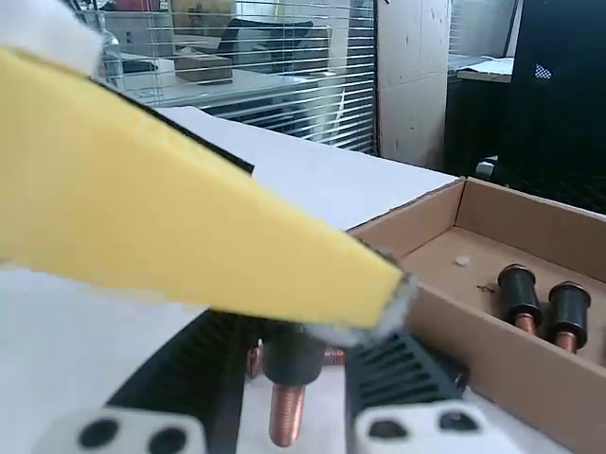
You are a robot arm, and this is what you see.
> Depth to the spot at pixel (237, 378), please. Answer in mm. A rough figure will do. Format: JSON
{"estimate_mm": 97}
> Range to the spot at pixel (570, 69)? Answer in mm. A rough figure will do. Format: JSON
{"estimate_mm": 660}
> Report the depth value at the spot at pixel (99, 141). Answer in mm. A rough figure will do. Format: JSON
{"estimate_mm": 55}
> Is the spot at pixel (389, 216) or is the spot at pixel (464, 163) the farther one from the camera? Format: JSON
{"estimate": "spot at pixel (464, 163)"}
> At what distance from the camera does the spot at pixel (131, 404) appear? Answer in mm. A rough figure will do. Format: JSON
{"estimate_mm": 80}
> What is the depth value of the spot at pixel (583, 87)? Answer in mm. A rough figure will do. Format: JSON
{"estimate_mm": 654}
